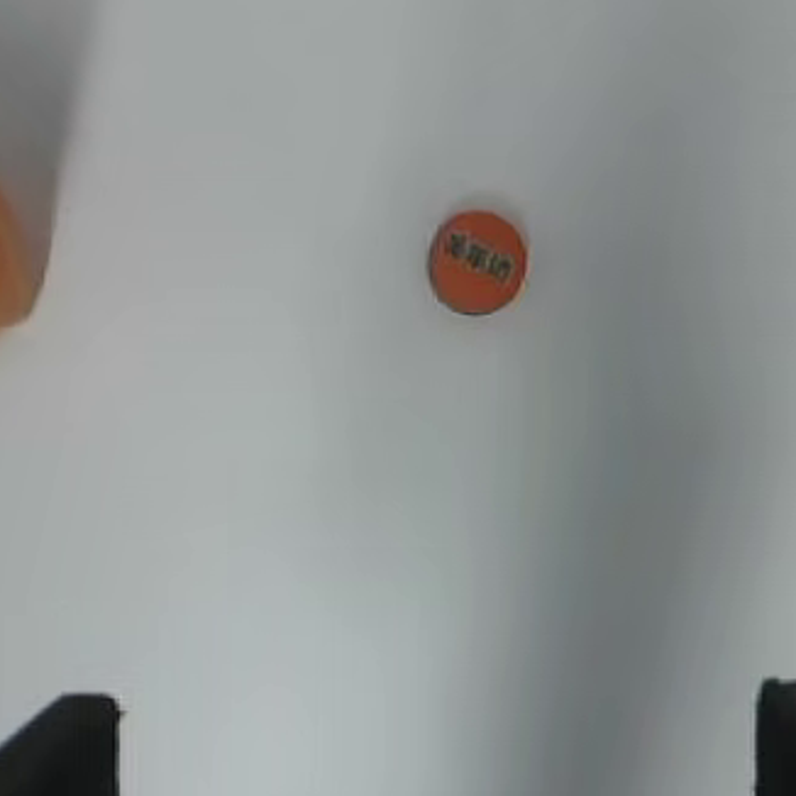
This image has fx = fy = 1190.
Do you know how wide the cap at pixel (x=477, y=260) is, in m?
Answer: 0.029
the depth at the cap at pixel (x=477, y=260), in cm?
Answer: 34.9
